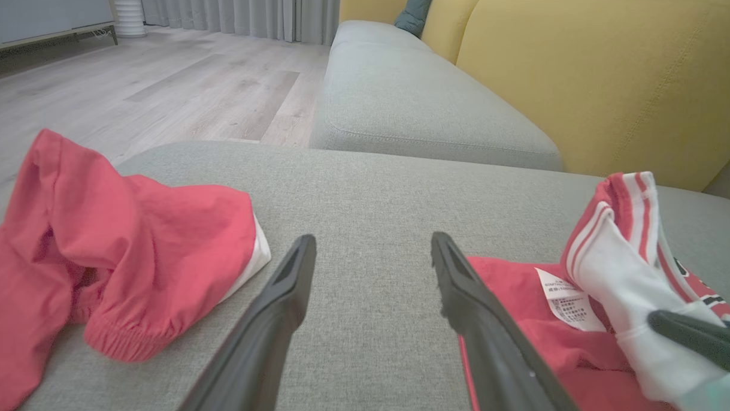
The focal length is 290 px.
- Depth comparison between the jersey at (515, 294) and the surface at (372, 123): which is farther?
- the surface at (372, 123)
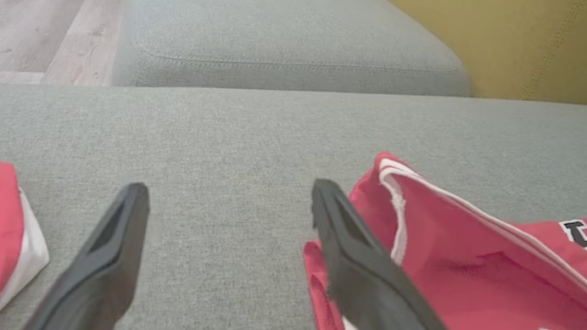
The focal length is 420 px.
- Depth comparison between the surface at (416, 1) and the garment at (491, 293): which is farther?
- the surface at (416, 1)
